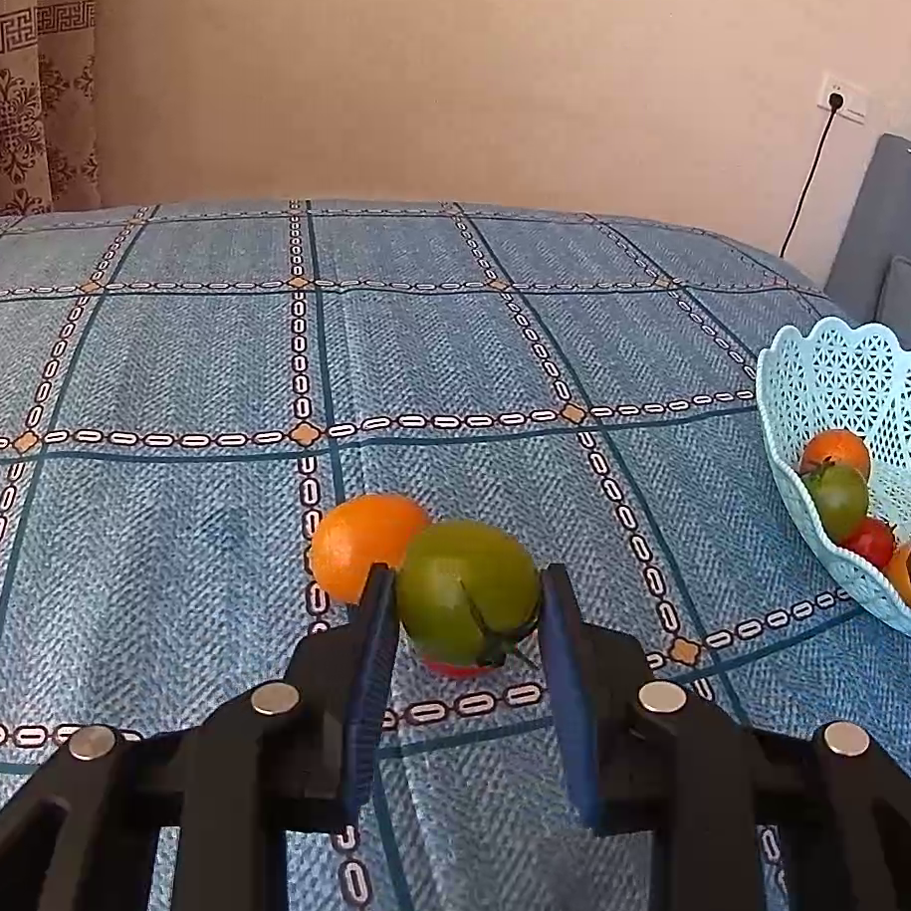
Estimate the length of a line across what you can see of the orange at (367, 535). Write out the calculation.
Actual size ≈ 4.1 cm
Edge pixels: (317, 582), (407, 498)
Apparent size = √((407 − 317)² + (582 − 498)²) = 123 px
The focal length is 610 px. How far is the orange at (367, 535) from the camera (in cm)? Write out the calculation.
Distance = focal length × actual size ÷ apparent size = 610 × 4.1 ÷ 123 = 20.3 cm
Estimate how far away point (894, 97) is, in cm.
109.6
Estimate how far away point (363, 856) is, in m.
0.139
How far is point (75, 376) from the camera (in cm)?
25.3
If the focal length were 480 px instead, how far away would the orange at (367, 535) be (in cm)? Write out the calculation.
Distance = focal length × actual size ÷ apparent size = 480 × 4.1 ÷ 123 = 16.0 cm
